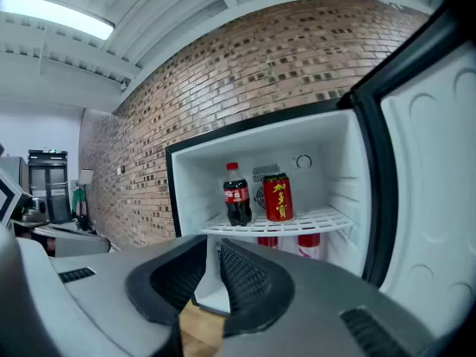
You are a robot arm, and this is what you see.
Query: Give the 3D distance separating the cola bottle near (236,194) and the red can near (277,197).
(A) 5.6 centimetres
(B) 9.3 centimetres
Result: (B)
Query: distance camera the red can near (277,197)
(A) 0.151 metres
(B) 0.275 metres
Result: (B)
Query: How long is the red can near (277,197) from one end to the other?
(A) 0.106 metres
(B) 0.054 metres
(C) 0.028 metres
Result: (A)
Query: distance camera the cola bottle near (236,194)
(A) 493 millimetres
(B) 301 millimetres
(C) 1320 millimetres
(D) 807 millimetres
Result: (B)
